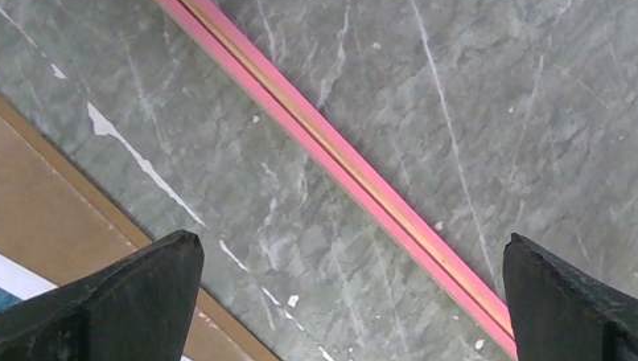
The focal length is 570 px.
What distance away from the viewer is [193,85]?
36.1 centimetres

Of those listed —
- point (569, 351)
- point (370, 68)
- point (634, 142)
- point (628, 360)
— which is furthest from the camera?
point (634, 142)

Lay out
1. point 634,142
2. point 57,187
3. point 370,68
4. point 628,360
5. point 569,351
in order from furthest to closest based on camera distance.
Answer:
point 634,142 > point 370,68 > point 57,187 > point 569,351 > point 628,360

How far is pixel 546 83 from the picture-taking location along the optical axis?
0.40 meters

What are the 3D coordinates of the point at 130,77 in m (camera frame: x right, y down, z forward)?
(-0.113, -0.062, 0.355)

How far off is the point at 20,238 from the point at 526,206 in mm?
331

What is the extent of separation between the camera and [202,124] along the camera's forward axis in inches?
14.34

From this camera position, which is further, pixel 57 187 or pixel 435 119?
pixel 435 119

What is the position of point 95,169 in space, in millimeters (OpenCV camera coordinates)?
(-133, -6, 357)

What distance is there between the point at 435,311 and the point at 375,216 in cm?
8.3

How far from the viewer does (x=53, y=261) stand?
353 millimetres

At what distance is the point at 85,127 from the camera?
13.92 inches

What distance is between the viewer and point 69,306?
97mm

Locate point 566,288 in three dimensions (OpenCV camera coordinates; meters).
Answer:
(0.045, 0.020, 0.100)

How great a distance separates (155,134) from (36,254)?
0.10m

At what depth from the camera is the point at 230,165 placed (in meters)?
0.37

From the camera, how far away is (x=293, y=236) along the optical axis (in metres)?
0.38

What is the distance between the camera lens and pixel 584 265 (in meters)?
0.42

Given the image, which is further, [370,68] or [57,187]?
[370,68]

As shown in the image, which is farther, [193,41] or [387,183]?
[387,183]

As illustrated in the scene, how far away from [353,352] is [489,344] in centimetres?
10.3

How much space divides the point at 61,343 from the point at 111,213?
0.929ft

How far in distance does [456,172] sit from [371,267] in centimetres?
8.9
